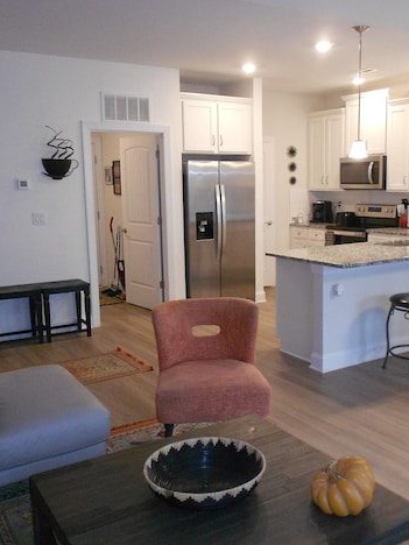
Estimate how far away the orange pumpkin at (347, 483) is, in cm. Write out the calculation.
Endpoints: (310, 487), (375, 487)
True size ≈ 19.8 cm
Apparent size = 375 − 310 = 65 px
Focal length ≈ 560 px
Distance from the camera = focal length × true size ÷ apparent size = 560 × 19.8 ÷ 65 = 170.6 cm
